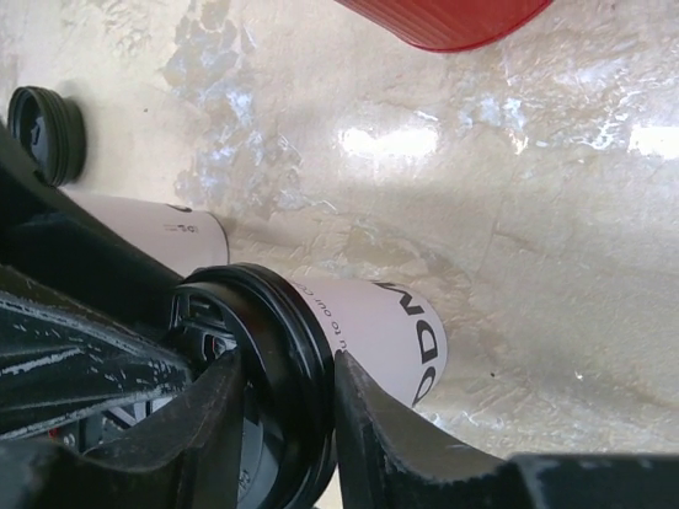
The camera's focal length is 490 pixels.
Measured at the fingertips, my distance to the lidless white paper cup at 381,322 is 4.2 cm.
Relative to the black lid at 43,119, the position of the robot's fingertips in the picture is lower.
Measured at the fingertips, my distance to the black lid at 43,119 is 40.4 cm.
